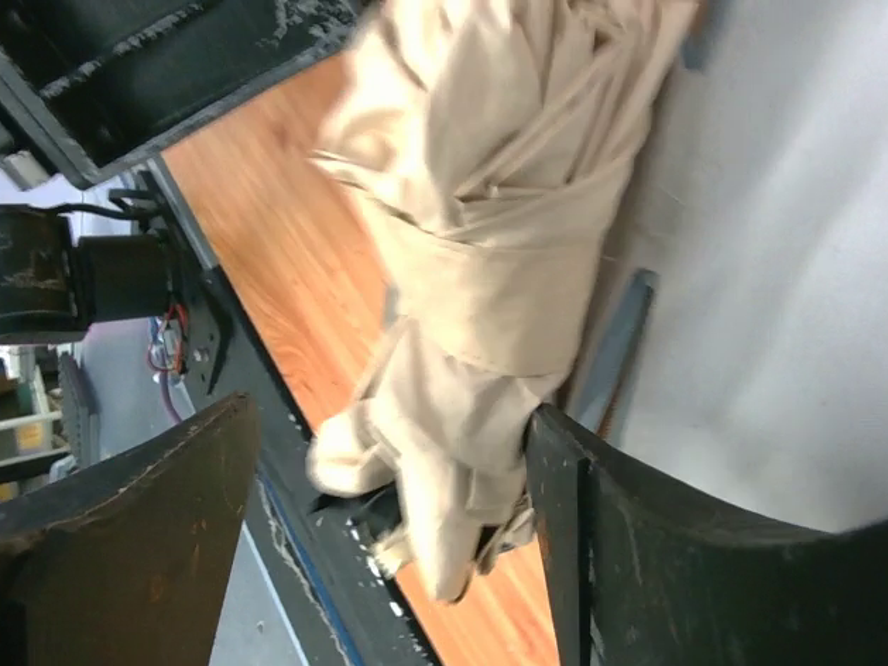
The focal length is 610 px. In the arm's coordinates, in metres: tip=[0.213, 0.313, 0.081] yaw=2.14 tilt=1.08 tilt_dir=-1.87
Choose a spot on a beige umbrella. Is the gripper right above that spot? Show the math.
Beige umbrella: at (483, 134)
Where the gripper would land: (435, 398)
Gap right in the picture ~ 0.020 m
Gap up in the picture ~ 0.063 m
Picture right, in the arm's axes = (cos(yaw), sin(yaw)) = (cos(2.14), sin(2.14)) = (-0.539, 0.842)
Picture up, in the arm's axes = (-sin(yaw), cos(yaw)) = (-0.842, -0.539)
Move = gap right * picture right + gap up * picture up = 0.020 * (-0.539, 0.842) + 0.063 * (-0.842, -0.539) = (-0.064, -0.017) m
Goal = tip + move = (0.213, 0.313) + (-0.064, -0.017) = (0.149, 0.296) m
Length of the move = sqrt((-0.064)**2 + (-0.017)**2) = 0.066 m
Lined up (within 0.02 m)? 0.066 >= 0.02, so no
